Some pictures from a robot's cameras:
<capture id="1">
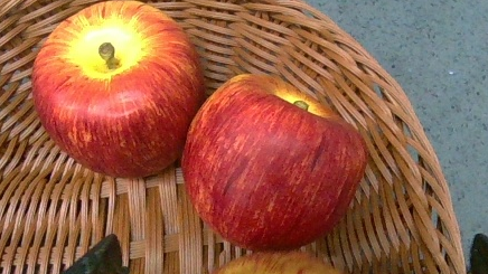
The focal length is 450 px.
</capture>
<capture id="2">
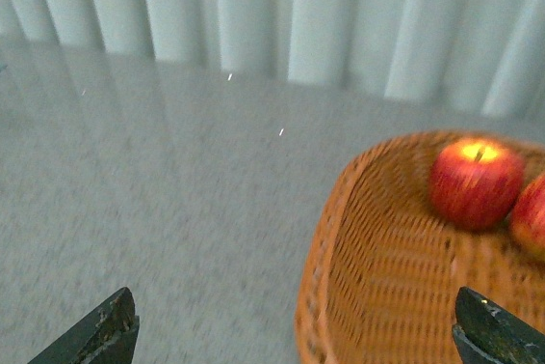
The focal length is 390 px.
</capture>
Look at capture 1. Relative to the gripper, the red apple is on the left.
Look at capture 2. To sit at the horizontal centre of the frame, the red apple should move left.
